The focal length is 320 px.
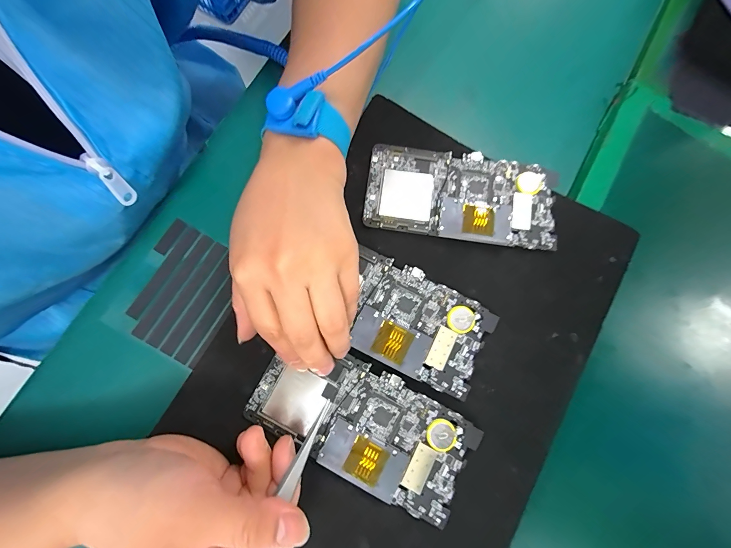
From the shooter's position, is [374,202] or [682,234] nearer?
[374,202]

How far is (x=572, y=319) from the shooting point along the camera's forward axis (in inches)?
9.78

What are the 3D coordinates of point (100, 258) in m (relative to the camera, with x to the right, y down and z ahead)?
(-0.194, -0.012, 0.232)

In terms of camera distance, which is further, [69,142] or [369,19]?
[369,19]

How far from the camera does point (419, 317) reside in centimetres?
24.1

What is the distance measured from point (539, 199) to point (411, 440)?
214mm

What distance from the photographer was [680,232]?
1.665 ft

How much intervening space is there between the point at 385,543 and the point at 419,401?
9.8cm

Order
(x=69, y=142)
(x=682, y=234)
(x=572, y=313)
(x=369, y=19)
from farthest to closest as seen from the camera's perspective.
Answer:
1. (x=682, y=234)
2. (x=572, y=313)
3. (x=369, y=19)
4. (x=69, y=142)

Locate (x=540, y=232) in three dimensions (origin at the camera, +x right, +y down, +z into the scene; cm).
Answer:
(14.2, -3.4, 25.7)

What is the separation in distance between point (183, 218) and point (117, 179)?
0.231 ft

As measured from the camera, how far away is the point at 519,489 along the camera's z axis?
0.220m

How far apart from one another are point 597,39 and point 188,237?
74.3 centimetres

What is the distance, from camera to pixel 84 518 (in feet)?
0.515

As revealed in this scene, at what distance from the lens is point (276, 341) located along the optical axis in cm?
19.7

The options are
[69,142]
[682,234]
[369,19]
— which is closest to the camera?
[69,142]

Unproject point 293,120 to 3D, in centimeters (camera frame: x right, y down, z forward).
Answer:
(-4.2, -9.1, 18.7)

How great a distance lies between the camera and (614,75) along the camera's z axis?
53.1cm

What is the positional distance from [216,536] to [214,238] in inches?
7.52

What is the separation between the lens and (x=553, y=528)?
82.4 centimetres

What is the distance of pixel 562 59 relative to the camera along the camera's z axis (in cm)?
66.1

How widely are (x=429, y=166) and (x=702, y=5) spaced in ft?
1.233

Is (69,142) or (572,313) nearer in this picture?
(69,142)
